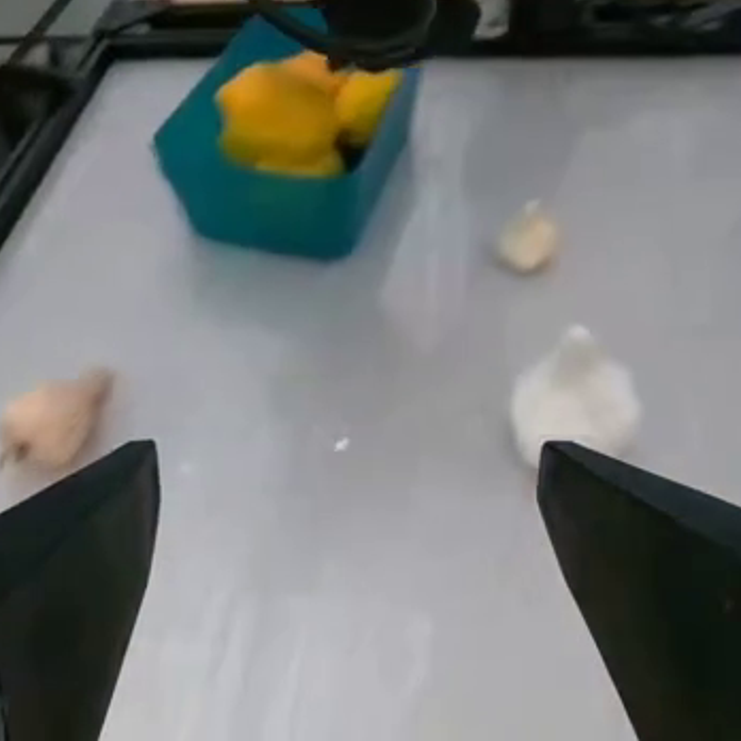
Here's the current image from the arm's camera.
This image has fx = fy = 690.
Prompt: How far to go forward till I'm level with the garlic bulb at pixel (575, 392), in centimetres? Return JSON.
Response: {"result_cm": 17.4}

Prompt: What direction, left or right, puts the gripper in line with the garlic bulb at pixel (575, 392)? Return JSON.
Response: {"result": "right"}

